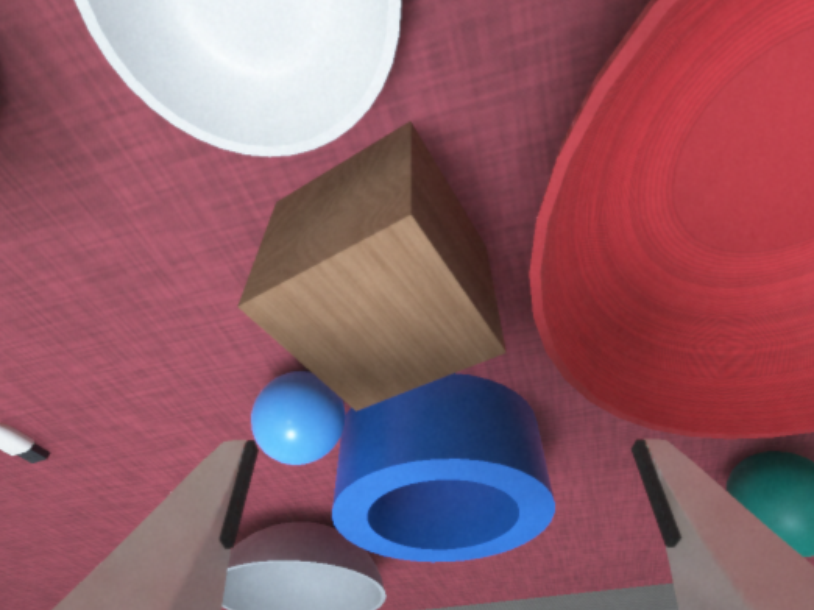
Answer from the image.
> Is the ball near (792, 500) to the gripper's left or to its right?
right
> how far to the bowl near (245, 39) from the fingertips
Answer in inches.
4.9 inches
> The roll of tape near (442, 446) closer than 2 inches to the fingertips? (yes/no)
no
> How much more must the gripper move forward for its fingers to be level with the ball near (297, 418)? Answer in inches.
2.2 inches
